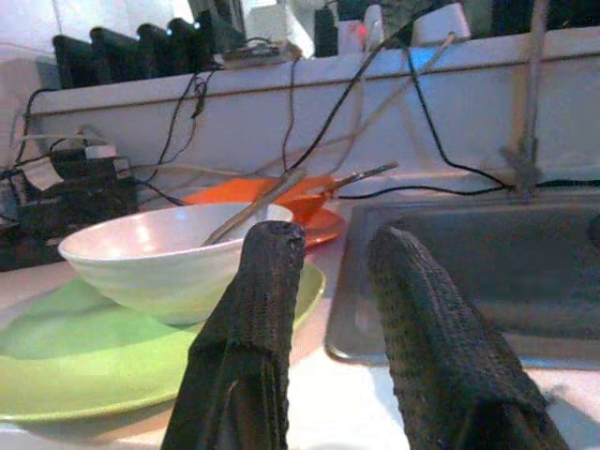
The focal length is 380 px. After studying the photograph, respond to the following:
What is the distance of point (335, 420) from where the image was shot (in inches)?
7.21

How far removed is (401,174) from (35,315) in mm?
539

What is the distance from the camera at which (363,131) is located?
631 mm

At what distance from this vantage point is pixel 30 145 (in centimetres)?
74.4

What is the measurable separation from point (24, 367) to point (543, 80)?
2.329ft

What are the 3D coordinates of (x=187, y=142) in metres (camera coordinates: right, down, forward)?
(-0.216, -0.155, 0.703)

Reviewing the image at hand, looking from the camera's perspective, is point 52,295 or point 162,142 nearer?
point 52,295

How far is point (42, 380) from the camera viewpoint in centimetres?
22.1

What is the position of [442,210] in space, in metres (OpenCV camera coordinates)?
(0.209, -0.023, 0.560)

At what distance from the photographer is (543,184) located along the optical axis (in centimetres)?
61.5

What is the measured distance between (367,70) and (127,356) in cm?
53.5

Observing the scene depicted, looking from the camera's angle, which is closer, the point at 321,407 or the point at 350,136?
the point at 321,407

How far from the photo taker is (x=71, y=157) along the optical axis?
2.181 feet

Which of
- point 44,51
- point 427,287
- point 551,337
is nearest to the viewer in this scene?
point 427,287

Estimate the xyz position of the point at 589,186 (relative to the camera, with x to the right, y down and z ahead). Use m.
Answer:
(0.460, -0.064, 0.598)

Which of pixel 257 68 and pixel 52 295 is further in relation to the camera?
pixel 257 68

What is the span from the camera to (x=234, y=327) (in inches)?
2.57

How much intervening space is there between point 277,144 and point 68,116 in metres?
0.44

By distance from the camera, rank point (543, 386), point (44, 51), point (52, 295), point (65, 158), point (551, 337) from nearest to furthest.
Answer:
point (543, 386), point (551, 337), point (52, 295), point (65, 158), point (44, 51)

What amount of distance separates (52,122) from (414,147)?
28.07 inches

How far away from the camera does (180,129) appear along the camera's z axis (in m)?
0.70

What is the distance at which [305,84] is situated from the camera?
629 mm
